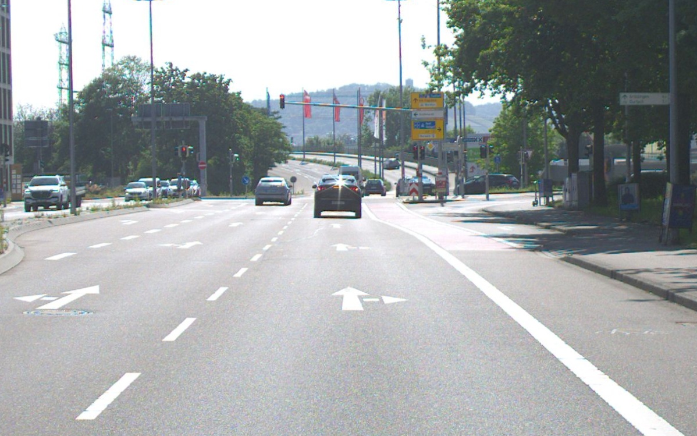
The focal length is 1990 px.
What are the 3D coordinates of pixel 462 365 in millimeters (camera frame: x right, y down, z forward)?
(935, 1201, 16351)

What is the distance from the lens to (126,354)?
17107 millimetres

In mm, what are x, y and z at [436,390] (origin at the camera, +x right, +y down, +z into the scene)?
(635, 1238, 14423)

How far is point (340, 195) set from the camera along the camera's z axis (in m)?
76.8

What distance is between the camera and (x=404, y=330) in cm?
1995

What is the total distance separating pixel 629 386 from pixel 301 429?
349 centimetres

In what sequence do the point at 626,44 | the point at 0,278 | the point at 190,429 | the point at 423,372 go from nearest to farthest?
the point at 190,429 → the point at 423,372 → the point at 0,278 → the point at 626,44

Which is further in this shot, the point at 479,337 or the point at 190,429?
the point at 479,337

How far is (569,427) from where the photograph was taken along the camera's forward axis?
12.4m

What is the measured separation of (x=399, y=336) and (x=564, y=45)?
41.6m

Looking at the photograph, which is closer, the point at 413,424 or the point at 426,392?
the point at 413,424

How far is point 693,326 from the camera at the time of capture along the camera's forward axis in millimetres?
20312

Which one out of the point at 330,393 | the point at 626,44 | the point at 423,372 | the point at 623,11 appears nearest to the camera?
the point at 330,393

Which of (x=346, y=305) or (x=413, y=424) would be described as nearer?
(x=413, y=424)

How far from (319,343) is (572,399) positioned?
17.8ft

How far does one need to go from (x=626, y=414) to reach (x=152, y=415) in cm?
310

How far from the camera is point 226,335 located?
1927cm

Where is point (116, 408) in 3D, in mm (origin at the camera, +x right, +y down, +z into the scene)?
(-1537, 1256, 13239)

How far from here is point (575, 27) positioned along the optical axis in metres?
60.0

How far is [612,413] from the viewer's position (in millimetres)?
13140

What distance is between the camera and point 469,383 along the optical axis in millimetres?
14991

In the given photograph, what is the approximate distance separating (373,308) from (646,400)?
31.0ft

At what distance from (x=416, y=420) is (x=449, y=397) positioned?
1.45m
